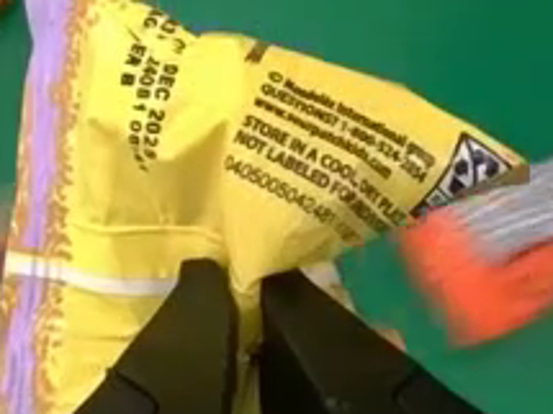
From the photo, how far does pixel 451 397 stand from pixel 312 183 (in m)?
0.035

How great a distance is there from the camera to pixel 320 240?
10.2cm

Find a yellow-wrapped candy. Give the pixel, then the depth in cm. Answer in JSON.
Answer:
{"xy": [183, 155], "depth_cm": 10.3}

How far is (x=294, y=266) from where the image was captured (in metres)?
0.102

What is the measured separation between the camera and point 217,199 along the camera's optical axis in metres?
0.103

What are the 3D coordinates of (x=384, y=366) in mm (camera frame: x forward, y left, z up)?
(78, -9, -14)

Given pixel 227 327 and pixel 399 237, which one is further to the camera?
pixel 399 237

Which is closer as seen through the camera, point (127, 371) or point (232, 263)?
point (127, 371)

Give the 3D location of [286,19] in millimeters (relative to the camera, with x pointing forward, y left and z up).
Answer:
(218, -2, 49)

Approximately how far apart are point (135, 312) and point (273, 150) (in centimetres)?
2.7

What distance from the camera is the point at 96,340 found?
10.6 centimetres

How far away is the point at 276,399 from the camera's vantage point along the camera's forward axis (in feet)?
0.268

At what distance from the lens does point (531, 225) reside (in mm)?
183

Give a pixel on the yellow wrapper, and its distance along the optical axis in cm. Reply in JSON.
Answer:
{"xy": [196, 243], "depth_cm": 10.5}

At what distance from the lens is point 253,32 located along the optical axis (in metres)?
0.216

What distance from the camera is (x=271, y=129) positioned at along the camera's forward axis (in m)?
0.101

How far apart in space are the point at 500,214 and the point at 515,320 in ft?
0.072
